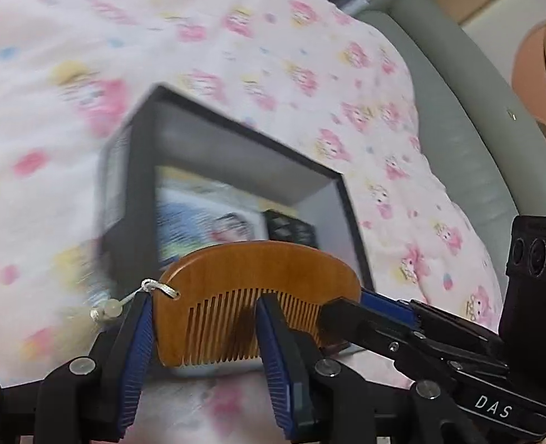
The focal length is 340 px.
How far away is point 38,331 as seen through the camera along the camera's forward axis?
0.642 ft

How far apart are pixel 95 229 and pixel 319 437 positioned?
0.275 m

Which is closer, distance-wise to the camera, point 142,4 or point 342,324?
point 342,324

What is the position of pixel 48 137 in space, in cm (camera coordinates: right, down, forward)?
(-20.9, -8.2, 26.7)

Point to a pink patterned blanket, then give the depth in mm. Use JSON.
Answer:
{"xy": [149, 18], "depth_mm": 491}

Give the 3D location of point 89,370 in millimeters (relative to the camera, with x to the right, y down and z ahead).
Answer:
(-43, 37, 70)

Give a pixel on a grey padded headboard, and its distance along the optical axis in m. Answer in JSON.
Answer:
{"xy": [461, 102], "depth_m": 1.031}

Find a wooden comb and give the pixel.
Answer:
(250,291)

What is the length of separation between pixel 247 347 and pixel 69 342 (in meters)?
0.165

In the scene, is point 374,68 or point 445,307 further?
point 374,68

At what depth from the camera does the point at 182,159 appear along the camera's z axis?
1.201ft

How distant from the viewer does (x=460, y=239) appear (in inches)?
28.12

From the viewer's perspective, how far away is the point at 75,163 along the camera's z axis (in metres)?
0.285

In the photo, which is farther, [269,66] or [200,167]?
[269,66]

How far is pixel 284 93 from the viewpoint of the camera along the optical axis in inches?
28.05

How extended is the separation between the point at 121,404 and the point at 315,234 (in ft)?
1.443

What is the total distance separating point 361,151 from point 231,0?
46.0 cm

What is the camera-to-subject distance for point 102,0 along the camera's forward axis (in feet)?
1.373

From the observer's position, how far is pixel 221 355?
5.02 inches

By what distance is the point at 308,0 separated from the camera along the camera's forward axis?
821 millimetres
